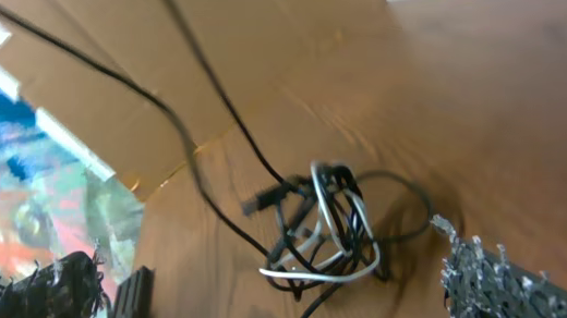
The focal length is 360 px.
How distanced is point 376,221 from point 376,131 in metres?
0.16

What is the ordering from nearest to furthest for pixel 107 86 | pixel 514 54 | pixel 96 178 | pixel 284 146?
pixel 514 54 < pixel 284 146 < pixel 107 86 < pixel 96 178

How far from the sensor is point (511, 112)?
36.2 centimetres

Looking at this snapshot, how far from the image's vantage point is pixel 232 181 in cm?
65.1

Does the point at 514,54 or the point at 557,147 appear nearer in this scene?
the point at 557,147

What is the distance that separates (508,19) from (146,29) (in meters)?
0.69

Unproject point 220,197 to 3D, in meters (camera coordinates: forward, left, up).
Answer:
(0.634, 0.114, -0.070)

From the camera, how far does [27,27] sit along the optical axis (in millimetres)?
719

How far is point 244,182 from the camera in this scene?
0.62m

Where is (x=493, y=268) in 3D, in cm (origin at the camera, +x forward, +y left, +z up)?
(8.3, -4.7, -2.5)

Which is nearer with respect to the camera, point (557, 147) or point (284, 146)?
point (557, 147)

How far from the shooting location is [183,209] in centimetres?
69.8

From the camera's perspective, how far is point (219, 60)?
0.85 meters

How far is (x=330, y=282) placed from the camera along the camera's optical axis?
0.34 metres

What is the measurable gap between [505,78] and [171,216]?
0.60 metres

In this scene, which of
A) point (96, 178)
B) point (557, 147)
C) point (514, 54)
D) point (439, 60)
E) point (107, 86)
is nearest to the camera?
point (557, 147)

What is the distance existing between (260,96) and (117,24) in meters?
0.37

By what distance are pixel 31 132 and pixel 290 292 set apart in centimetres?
77.2

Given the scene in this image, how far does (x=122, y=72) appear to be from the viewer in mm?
801

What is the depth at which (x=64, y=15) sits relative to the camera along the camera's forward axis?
72.9 cm

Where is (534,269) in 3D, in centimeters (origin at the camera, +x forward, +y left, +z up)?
(25.0, -16.9, -7.5)

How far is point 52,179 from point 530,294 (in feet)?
3.27

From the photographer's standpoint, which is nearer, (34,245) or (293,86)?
(293,86)
